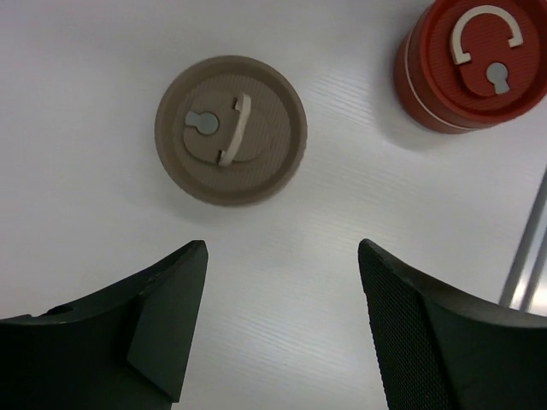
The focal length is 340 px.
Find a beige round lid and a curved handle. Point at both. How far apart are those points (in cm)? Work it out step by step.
Beige round lid: pixel (232, 128), depth ≈ 24.8 cm
Curved handle: pixel (244, 102), depth ≈ 23.6 cm
Difference across the image ≈ 1.9 cm
Depth difference = 24.8 − 23.6 = 1.2 cm
Straight-line distance = √(difference across the image² + depth difference²) = √(1.9² + 1.2²) = 2.2 cm
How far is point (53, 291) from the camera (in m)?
0.310
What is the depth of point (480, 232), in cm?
32.5
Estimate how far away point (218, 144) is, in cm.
24.9
